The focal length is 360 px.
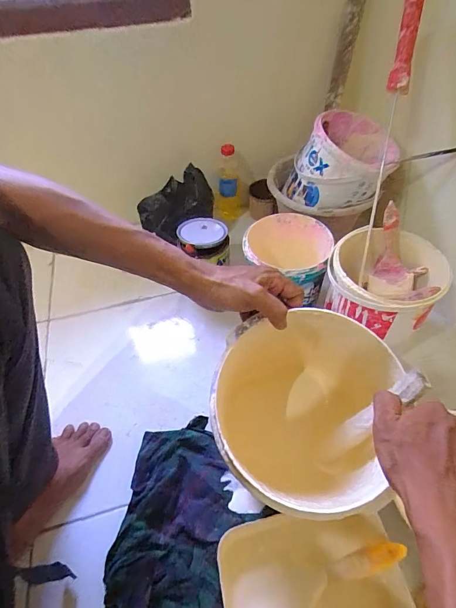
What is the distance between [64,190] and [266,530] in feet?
1.57

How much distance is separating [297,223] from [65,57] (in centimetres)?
48.9

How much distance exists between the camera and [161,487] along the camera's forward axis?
533 mm

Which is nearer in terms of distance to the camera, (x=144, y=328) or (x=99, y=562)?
(x=99, y=562)

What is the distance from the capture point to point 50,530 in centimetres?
52.9

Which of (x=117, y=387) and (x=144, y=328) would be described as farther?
(x=144, y=328)

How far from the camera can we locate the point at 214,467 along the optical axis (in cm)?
55.3

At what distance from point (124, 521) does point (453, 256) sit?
0.77 meters

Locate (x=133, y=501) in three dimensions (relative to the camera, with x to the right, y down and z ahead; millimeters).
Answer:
(-138, 291, 536)

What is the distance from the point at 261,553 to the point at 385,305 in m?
0.38

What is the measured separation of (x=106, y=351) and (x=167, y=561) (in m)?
0.39

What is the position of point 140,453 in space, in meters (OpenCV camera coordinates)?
(-0.136, 0.232, 0.567)

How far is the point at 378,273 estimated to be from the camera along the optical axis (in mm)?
659

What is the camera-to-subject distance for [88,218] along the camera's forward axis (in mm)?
388

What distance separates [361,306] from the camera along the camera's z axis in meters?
0.57

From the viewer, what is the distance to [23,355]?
15.54 inches

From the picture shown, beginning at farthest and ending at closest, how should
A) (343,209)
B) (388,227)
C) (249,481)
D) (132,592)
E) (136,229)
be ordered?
(343,209) → (388,227) → (132,592) → (136,229) → (249,481)

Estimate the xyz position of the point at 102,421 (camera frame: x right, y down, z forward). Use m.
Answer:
(-0.216, 0.202, 0.627)

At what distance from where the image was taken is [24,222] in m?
0.38

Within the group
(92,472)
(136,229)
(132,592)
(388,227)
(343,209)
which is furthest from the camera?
(343,209)

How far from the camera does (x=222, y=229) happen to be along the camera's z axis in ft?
2.41

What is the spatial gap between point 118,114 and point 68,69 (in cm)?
10.3

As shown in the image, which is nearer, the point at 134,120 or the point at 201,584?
the point at 201,584
